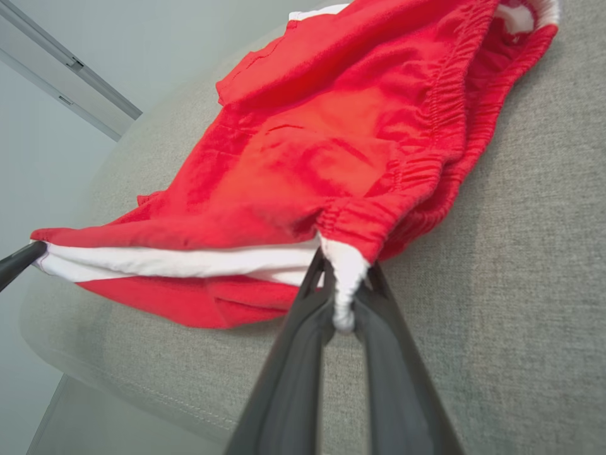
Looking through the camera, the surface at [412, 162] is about 5.2 in away.
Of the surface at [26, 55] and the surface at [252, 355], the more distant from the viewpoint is the surface at [26, 55].
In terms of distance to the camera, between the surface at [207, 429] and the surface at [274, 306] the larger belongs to the surface at [207, 429].
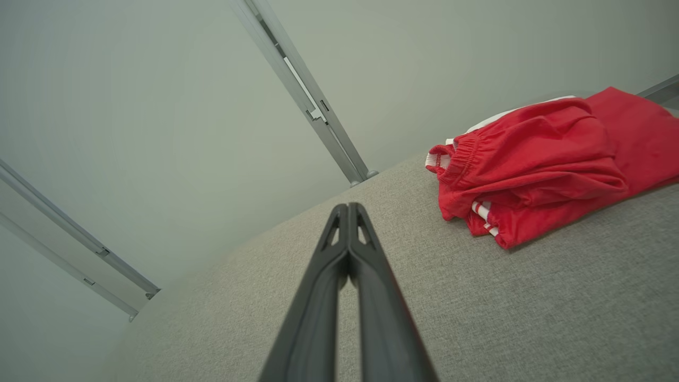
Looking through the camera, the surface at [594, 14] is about 18.3 in away.
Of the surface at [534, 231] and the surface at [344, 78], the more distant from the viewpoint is the surface at [344, 78].
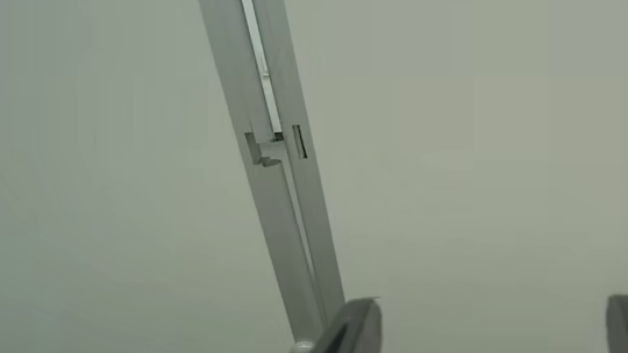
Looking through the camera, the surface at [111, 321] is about 27.2 in away.
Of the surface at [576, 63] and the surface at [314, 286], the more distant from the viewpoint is the surface at [314, 286].
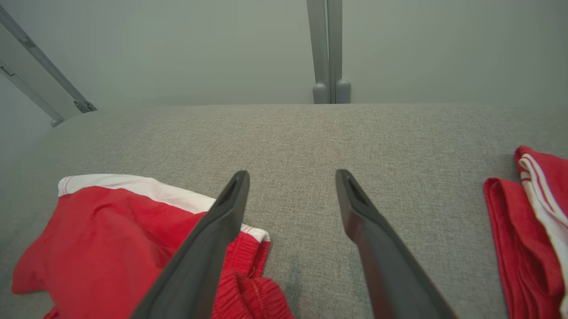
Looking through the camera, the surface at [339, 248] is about 6.6 in away.
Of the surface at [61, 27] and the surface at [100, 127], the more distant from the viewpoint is the surface at [61, 27].
